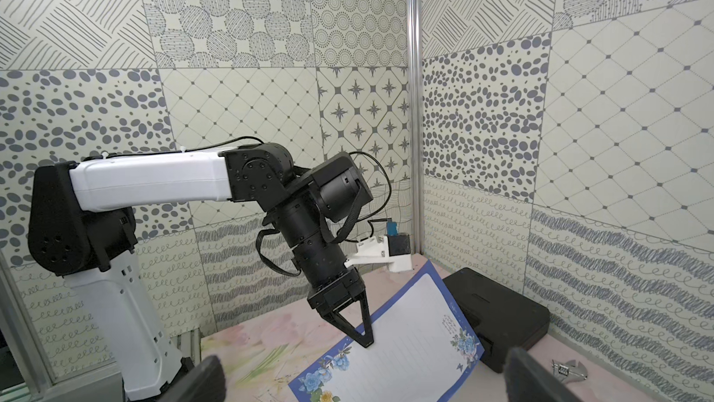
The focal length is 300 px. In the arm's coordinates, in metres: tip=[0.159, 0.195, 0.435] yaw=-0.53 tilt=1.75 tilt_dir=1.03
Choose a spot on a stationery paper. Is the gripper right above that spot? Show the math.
Stationery paper: at (371, 394)
Going straight down, the gripper lands: below the image
Offset right in the image ≈ 0.000 m
Offset up in the image ≈ 0.226 m
Image right, in the arm's axes = (cos(yaw), sin(yaw)) = (cos(-0.53), sin(-0.53)) = (0.863, -0.506)
Image up, in the arm's axes = (-sin(yaw), cos(yaw)) = (0.506, 0.863)
Move = offset right × image right + offset up × image up = 0.000 × (0.863, -0.506) + 0.226 × (0.506, 0.863) = (0.114, 0.195) m
Goal = tip + move = (0.159, 0.195) + (0.114, 0.195) = (0.273, 0.390) m
Length of the move = √(0.114² + 0.195²) = 0.226 m
Lined up (within 0.02 m)? 0.226 ≥ 0.02, so no
